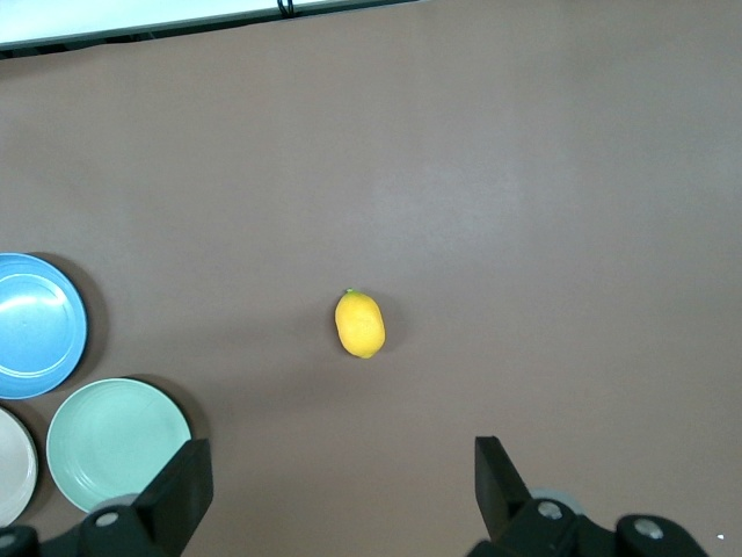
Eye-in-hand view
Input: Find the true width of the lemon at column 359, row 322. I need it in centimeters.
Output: Somewhere near 6.0 cm.
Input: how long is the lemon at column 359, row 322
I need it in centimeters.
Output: I'd put the lemon at column 359, row 322 at 9.1 cm.
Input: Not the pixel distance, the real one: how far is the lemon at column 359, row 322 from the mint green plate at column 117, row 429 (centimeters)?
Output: Just about 37.9 cm.
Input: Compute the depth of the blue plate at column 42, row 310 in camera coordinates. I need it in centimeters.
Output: Approximately 61.2 cm.
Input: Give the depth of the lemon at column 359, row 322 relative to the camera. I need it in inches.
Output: 22.5 in, roughly.
